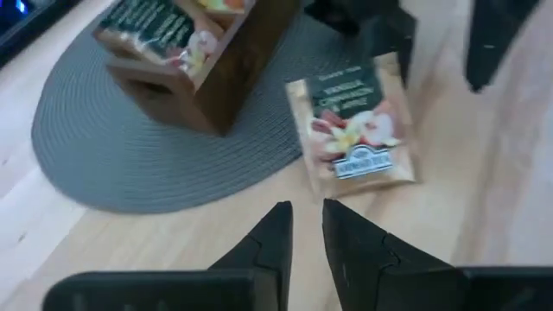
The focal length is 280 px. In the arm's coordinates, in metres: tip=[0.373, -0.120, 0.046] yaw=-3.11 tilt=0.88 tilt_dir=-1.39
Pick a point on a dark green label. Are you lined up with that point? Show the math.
Dark green label: at (344, 91)
Going straight down, the gripper lands at: (315, 243)
Error right in the picture: about 0.024 m
Error up in the picture: about 0.077 m
Picture right, in the arm's axes = (cos(yaw), sin(yaw)) = (cos(-3.11), sin(-3.11)) = (-1.000, -0.032)
Picture up, in the arm's axes = (-sin(yaw), cos(yaw)) = (0.032, -1.000)
Move = error right * picture right + error up * picture up = 0.024 * (-1.000, -0.032) + 0.077 * (0.032, -1.000) = (-0.022, -0.078) m
Target = tip + move = (0.373, -0.120) + (-0.022, -0.078) = (0.351, -0.198) m
Distance to move = sqrt((-0.022)^2 + (-0.078)^2) = 0.081 m
Lined up (within 0.02 m)? 0.081 >= 0.02, so no
